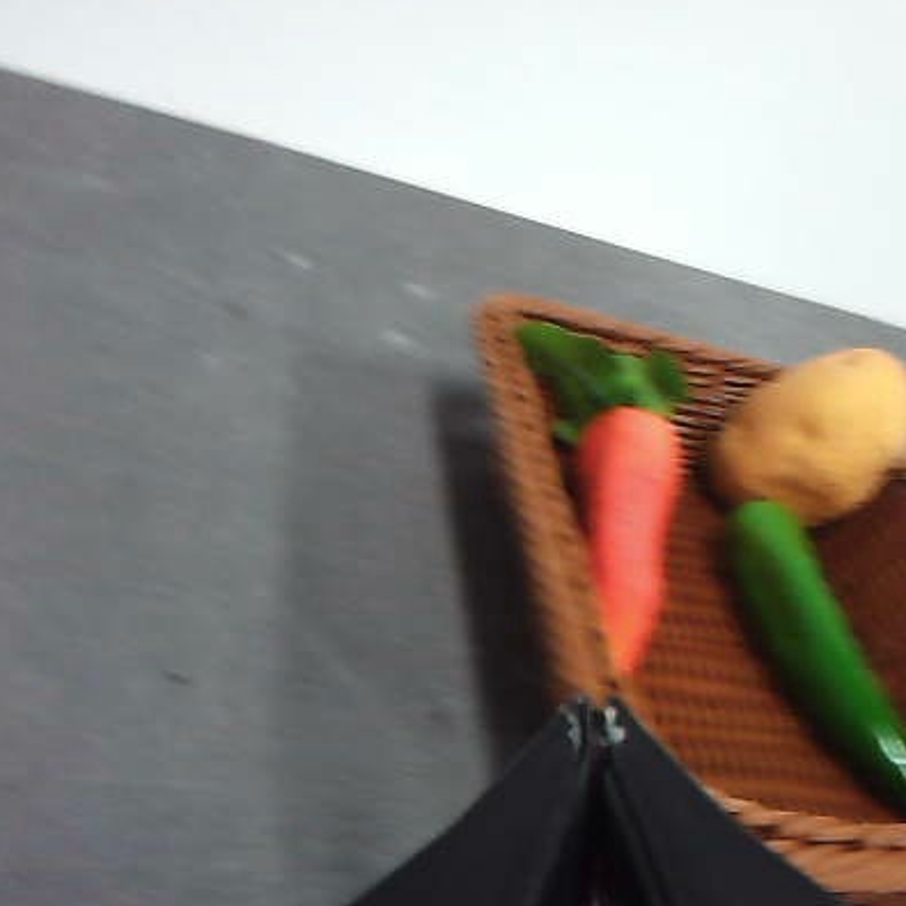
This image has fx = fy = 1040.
Q1. Splitting the image down the middle and listing items per half, on which half's list, left or right, does the potato not appear?
A1. Left

Q2. Treating the image as a 2D array with row 0 at the bottom, is the pepper at <799, 625> in a lower-numbered row than the carrot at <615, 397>?
A2. Yes

Q3. If this photo were mirrored left to right, would the pepper at <799, 625> end up on the left half?
A3. Yes

Q4. Taking the top-left corner as the origin, which would have the maximum y pixel coordinate, the potato or the pepper at <799, 625>?
A4. The pepper

Q5. If you cut the photo in half but wanted to keep the potato, which half would you throw away, left or right?
A5. Left

Q6. Which direction, right or left as seen in the image, should the pepper at <799, 625> be nudged to get it farther from the carrot?
A6. Right

